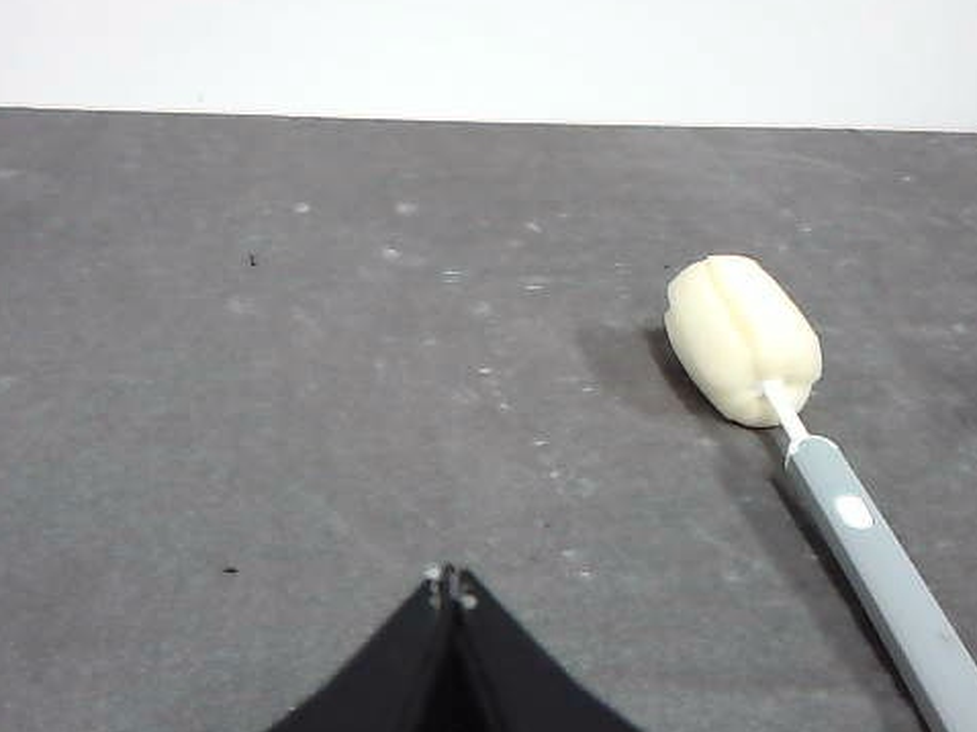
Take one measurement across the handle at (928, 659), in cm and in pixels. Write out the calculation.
Actual span: about 1.9 cm
Edge pixels: (902, 676), (958, 642)
Span in pixels = sqrt((958 - 902)^2 + (676 - 642)^2) = 66 px
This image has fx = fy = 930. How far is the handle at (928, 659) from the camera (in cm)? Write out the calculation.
Depth = focal length * actual span / span in pixels = 930 * 1.9 / 66 = 26.8 cm
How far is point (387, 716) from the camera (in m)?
0.090
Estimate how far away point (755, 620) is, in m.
0.299
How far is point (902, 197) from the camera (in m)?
0.661
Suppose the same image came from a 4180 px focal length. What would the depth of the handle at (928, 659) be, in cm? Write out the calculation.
Depth = focal length * actual span / span in pixels = 4180 * 1.9 / 66 = 120.3 cm
